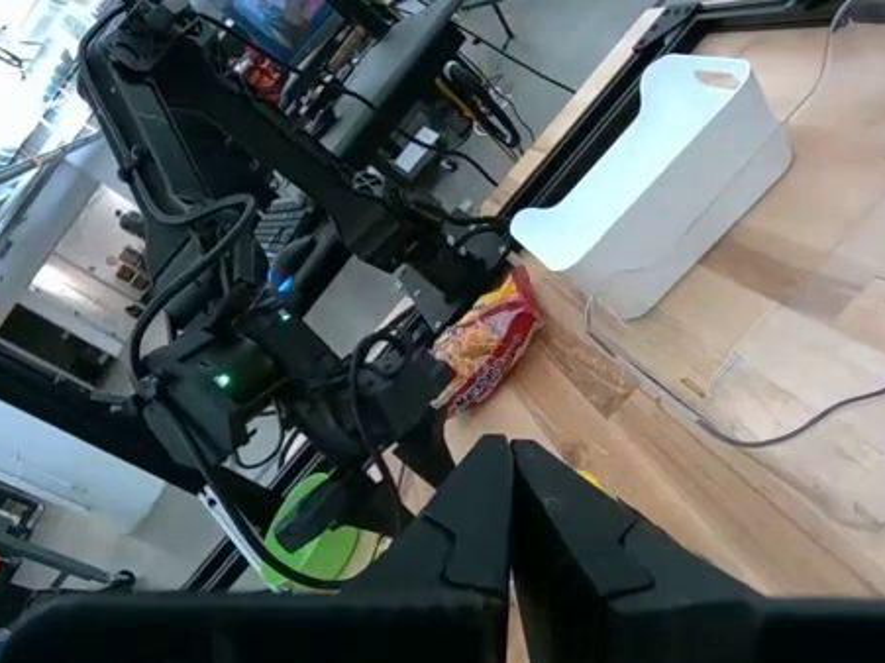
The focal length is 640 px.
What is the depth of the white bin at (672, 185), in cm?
41.9
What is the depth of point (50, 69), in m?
3.882
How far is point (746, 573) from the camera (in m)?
0.330
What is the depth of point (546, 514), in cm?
7.6
